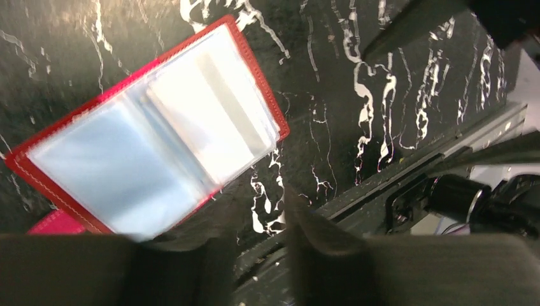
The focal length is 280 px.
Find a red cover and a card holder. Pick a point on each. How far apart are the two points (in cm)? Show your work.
Red cover: at (23, 167), depth: about 15.0 cm
Card holder: at (134, 159), depth: about 17.3 cm
Difference across the image: about 5.1 cm
Depth difference = 17.3 - 15.0 = 2.3 cm
Total distance = sqrt(difference across the image^2 + depth difference^2) = sqrt(5.1^2 + 2.3^2) = 5.6 cm
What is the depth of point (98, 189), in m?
0.168
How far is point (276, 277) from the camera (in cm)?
29.0
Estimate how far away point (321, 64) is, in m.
0.243
